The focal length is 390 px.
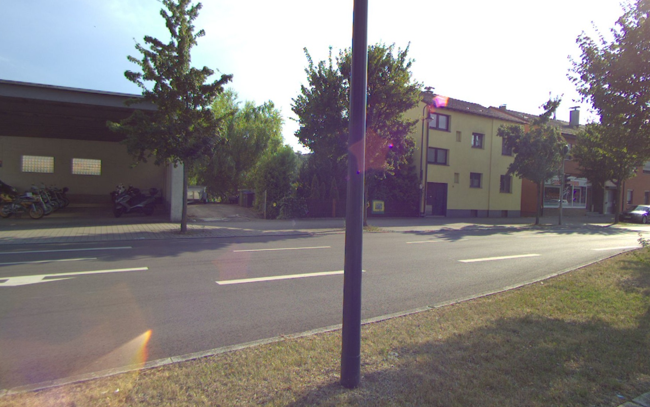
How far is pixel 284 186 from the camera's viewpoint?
24641 mm

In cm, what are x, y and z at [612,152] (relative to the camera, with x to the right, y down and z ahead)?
(523, -89, 716)

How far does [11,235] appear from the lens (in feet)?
37.9

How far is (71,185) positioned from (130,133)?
73.4 ft

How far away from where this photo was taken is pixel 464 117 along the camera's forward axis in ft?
89.6

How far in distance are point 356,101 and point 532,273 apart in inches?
257

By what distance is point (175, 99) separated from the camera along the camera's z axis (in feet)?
45.3

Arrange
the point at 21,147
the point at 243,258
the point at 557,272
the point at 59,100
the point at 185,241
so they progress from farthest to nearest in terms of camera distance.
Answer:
the point at 21,147 > the point at 59,100 > the point at 185,241 > the point at 243,258 > the point at 557,272

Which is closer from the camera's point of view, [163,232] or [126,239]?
[126,239]

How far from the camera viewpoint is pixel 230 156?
26.7 m

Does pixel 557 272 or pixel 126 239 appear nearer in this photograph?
pixel 557 272

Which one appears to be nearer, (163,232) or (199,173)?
(163,232)

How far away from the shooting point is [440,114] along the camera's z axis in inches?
1062

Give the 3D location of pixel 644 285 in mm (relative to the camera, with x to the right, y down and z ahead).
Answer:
(5002, 1231, 6209)

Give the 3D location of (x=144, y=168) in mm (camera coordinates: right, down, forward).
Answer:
(-15688, -2901, 33864)

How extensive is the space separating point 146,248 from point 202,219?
758cm

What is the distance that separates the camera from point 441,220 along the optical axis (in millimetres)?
22531

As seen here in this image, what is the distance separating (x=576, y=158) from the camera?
30081mm

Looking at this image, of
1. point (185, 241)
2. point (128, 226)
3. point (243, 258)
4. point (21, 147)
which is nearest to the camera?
point (243, 258)

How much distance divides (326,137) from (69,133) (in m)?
21.6

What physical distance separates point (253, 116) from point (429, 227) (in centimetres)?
1794

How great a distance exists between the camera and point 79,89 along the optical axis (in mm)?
15434

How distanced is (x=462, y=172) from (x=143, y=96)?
21.2 metres
